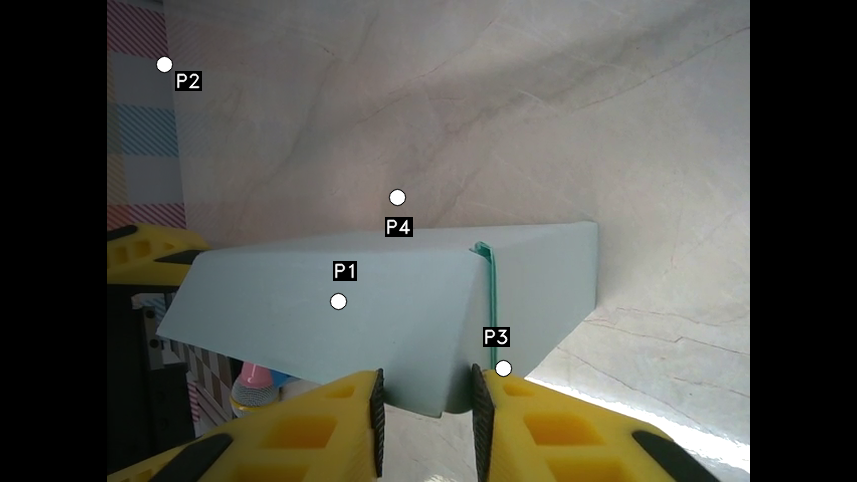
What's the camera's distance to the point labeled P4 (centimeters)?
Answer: 27.2 cm.
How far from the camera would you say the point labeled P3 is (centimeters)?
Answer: 10.7 cm.
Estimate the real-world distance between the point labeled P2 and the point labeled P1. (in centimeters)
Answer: 83.1 cm.
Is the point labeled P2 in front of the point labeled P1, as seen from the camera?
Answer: No.
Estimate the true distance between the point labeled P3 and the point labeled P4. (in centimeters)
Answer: 18.2 cm.
